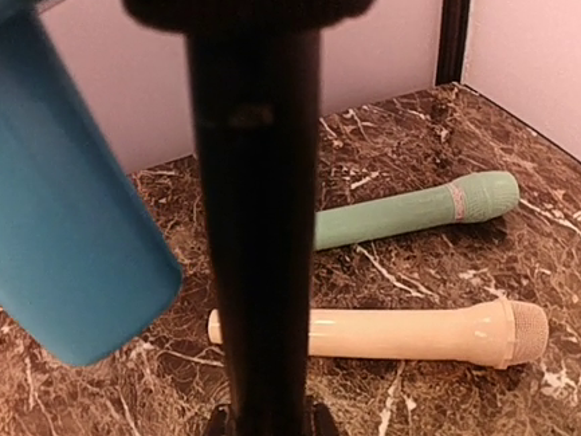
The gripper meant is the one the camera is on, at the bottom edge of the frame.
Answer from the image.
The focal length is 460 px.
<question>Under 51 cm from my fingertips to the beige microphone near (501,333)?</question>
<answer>yes</answer>
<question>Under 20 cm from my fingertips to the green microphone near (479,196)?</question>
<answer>no</answer>
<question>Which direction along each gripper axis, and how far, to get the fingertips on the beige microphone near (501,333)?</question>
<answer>right 14.7 cm / down 10.7 cm / forward 13.3 cm</answer>
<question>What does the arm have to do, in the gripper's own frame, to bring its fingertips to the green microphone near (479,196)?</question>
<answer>right 18.0 cm / down 7.7 cm / forward 27.0 cm</answer>
